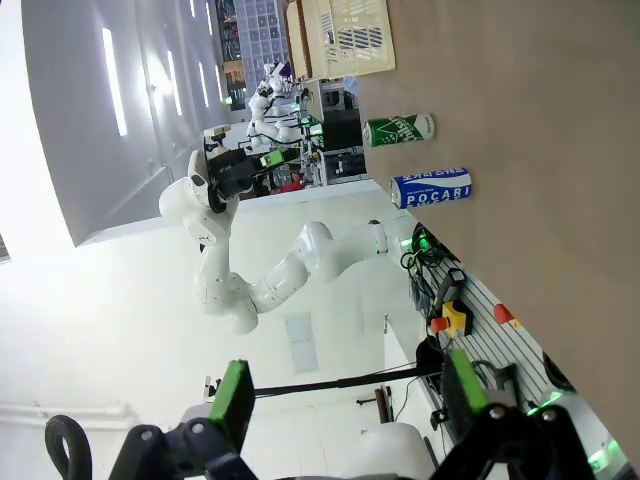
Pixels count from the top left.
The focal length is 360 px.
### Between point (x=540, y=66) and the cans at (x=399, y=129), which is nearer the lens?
Point (x=540, y=66).

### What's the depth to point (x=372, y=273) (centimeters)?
233.4 cm.

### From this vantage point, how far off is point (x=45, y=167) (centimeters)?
168.3 cm.

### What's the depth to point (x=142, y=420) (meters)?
2.593 m.

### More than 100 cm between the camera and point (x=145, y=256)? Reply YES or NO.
YES.

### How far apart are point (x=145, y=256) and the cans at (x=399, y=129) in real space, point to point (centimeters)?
188.6 cm.

